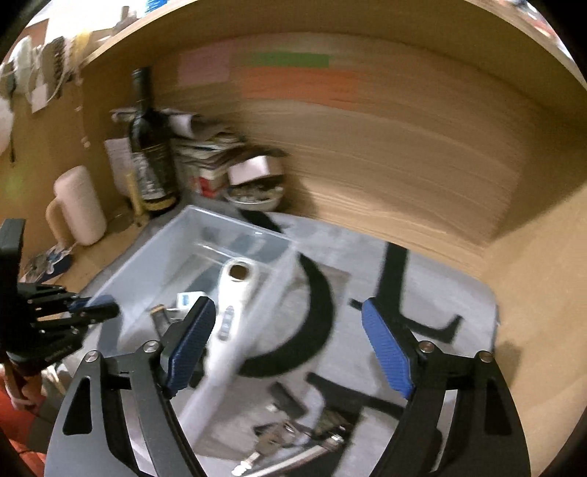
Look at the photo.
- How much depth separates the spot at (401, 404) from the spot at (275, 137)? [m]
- around 0.214 meters
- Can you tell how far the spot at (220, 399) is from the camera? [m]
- around 0.180 meters
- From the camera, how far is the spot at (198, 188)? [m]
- around 0.385 meters
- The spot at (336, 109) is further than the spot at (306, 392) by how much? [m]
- around 0.122 meters
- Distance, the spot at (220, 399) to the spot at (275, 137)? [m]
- around 0.411 meters
